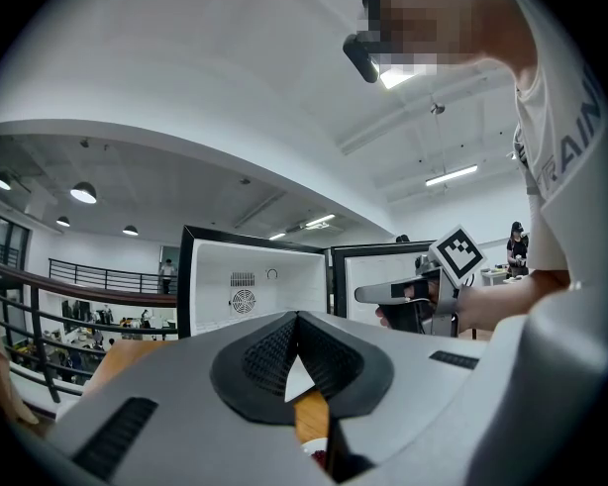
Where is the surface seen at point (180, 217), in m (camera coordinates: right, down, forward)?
(-3.656, -0.746, 3.623)

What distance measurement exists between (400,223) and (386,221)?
2.501ft

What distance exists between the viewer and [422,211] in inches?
148.71

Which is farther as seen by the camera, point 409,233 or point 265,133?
point 409,233

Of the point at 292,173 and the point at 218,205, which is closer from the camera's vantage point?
the point at 292,173

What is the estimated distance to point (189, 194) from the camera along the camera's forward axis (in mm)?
2843

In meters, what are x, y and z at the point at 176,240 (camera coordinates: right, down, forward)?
(-4.054, -0.065, 3.884)

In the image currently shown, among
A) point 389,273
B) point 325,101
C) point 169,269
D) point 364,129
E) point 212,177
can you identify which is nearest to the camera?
point 389,273

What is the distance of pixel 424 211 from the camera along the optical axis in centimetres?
374.0

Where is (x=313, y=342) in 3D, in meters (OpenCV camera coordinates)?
(0.007, 0.065, 0.088)

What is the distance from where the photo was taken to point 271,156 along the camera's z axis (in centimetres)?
146.6

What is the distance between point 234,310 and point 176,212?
15.135ft

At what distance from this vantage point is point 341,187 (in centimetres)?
239.5

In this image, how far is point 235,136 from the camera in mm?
1177

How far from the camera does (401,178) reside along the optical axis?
135.01 inches

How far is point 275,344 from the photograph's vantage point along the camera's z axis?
7.9cm

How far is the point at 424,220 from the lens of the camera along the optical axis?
373.4 centimetres

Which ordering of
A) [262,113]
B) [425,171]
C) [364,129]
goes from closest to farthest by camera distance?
[262,113], [364,129], [425,171]

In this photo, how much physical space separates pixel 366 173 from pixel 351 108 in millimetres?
1755

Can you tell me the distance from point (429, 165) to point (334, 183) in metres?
2.825

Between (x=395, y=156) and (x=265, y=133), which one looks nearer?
(x=265, y=133)

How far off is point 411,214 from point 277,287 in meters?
4.912

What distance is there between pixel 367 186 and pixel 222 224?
14.846ft
